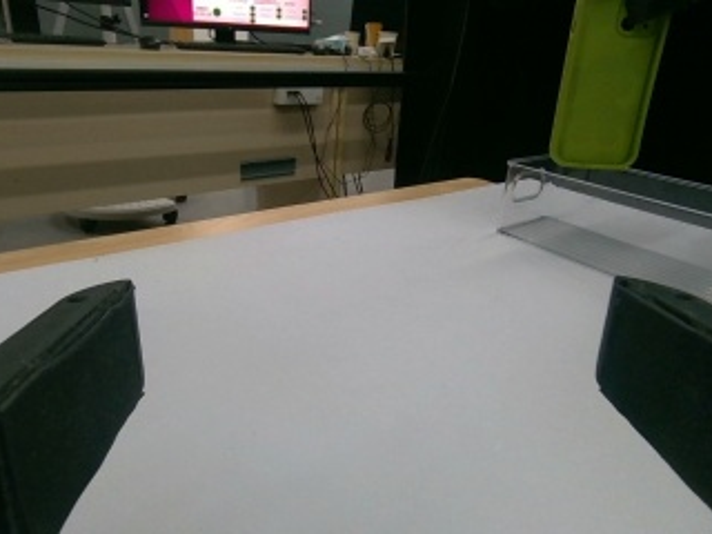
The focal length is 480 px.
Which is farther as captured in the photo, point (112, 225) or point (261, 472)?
point (112, 225)

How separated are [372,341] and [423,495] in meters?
0.12

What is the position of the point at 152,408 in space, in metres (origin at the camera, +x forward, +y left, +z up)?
(0.235, 0.103, -0.071)

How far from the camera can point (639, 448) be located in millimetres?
243

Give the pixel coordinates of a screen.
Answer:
[228,16]

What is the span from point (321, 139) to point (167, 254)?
1.36 meters

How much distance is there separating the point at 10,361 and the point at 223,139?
1533mm

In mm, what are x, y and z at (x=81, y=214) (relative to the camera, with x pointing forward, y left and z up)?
(1835, 1094, 208)

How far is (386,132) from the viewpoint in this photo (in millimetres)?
1802

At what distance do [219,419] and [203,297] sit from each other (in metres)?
0.13

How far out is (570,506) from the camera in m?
0.21

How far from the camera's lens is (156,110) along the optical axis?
1.33 metres

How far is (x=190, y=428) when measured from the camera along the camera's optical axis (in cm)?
22.6

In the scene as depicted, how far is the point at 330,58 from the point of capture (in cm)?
150.6

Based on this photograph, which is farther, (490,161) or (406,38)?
(406,38)

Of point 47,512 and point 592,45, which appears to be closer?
point 47,512

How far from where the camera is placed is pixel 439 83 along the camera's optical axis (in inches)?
57.01

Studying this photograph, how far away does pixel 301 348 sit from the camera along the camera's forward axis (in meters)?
0.29
